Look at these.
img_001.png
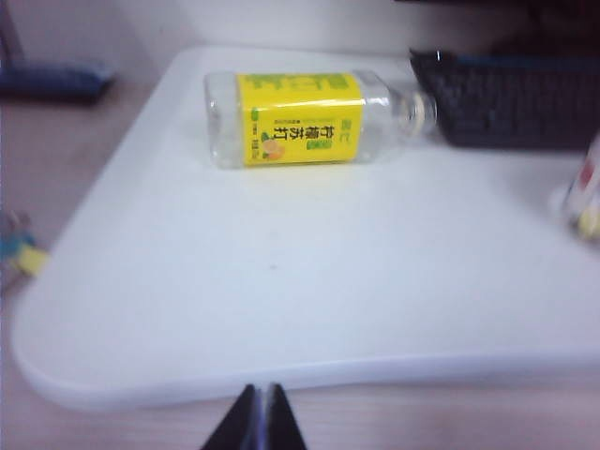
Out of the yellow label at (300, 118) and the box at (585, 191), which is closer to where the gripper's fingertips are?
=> The yellow label
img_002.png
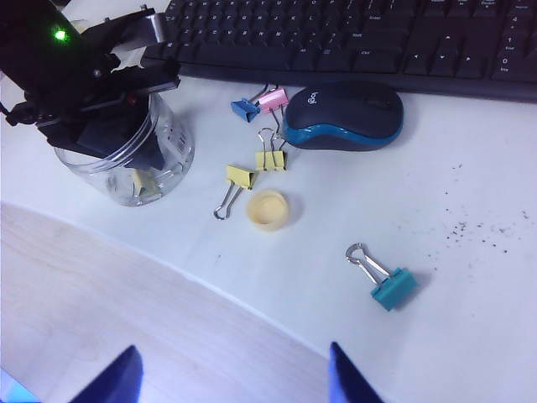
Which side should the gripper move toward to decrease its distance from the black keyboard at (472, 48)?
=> Right
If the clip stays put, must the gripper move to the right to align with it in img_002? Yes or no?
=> Yes
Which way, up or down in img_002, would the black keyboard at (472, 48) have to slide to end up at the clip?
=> Down
